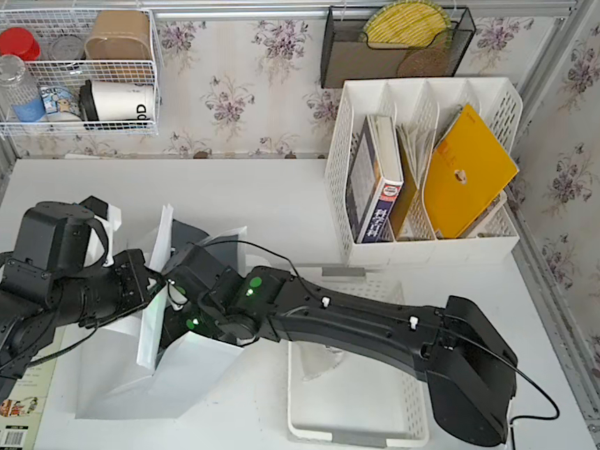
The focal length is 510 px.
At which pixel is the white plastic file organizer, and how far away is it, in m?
(420, 171), 0.886 m
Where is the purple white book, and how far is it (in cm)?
(371, 192), 89.9 cm
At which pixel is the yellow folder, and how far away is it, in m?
(471, 168), 0.985 m
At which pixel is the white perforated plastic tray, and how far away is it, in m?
(344, 400), 0.857 m
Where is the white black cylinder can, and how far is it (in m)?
(98, 101), 0.935 m
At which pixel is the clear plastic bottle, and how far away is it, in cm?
(15, 95), 92.4 cm
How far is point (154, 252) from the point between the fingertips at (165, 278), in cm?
3.7
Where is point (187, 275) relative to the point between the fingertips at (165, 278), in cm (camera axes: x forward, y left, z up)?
-3.4, -3.3, 0.9
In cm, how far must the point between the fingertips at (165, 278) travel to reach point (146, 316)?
6.7
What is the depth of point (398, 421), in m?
0.838
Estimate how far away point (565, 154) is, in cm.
105.5
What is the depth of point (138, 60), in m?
0.934
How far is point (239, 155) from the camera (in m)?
1.267
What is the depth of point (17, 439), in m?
0.820
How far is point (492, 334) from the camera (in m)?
0.512
